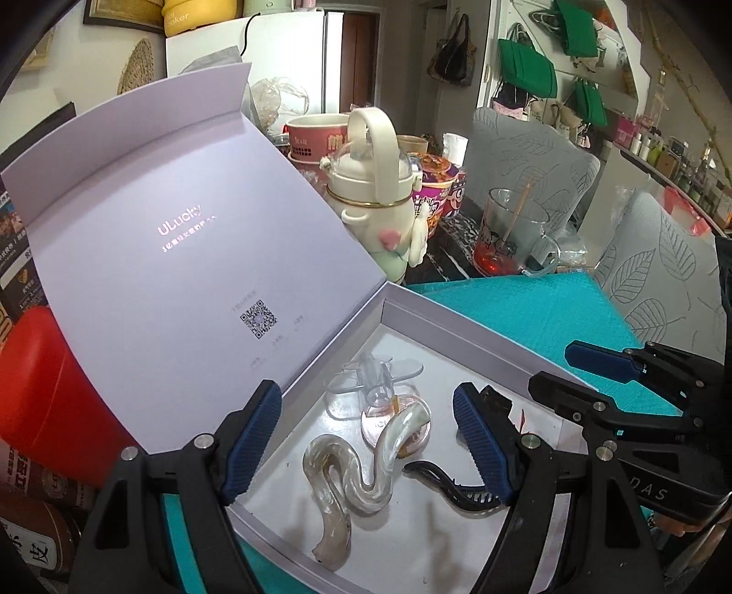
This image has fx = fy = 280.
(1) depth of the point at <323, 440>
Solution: 6.2 inches
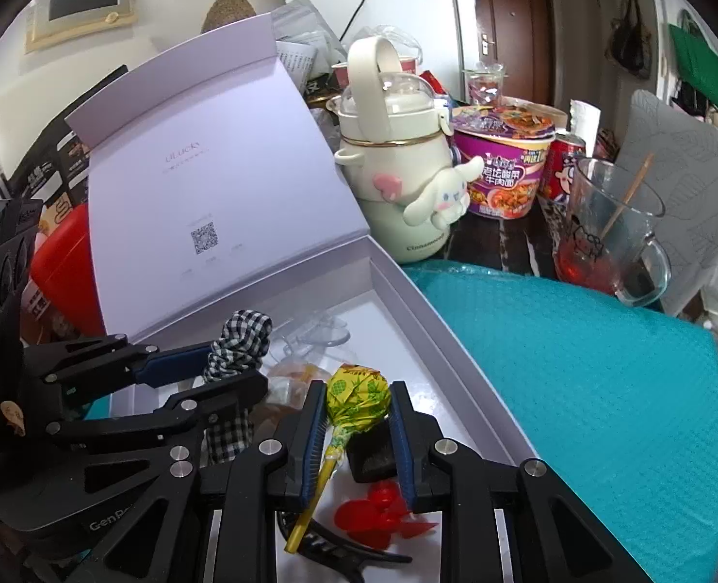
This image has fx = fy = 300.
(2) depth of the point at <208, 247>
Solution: 7.5 inches
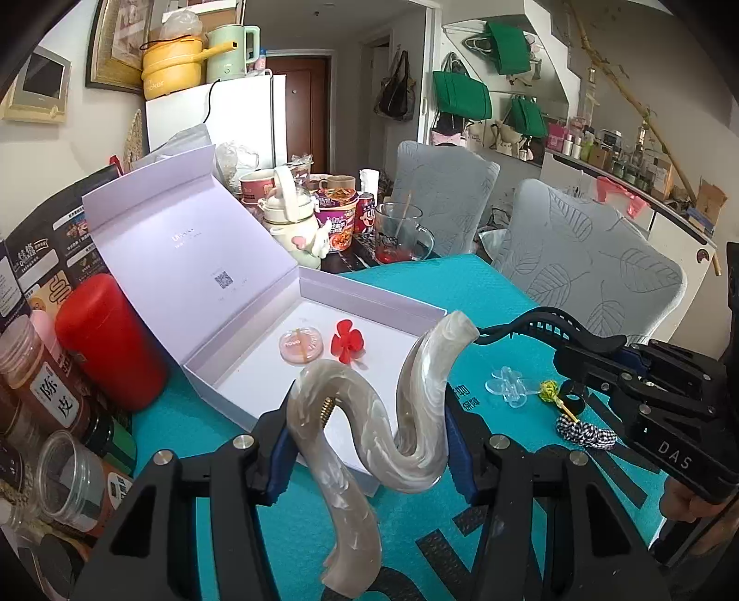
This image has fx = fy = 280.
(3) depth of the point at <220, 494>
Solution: 2.1 inches
